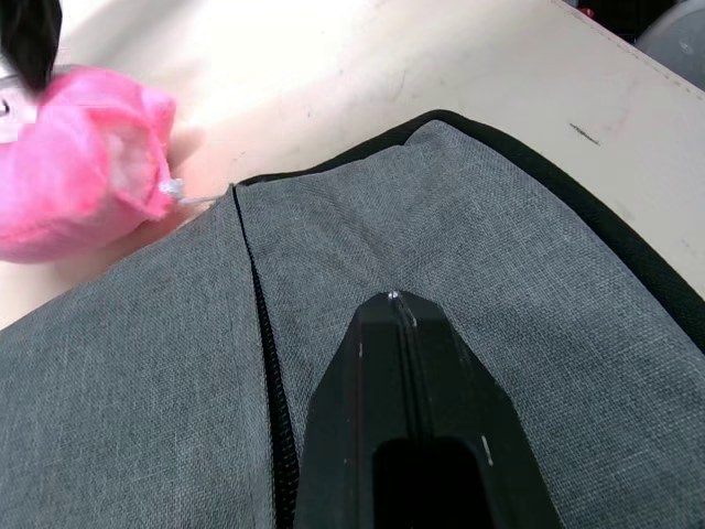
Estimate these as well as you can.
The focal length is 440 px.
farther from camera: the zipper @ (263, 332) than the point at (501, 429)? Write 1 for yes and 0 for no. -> 1
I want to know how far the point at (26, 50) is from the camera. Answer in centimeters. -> 15.1
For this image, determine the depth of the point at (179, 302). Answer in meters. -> 0.114
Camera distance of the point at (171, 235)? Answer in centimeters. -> 13.1
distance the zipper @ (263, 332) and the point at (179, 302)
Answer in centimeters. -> 2.7
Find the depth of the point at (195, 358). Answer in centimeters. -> 10.4
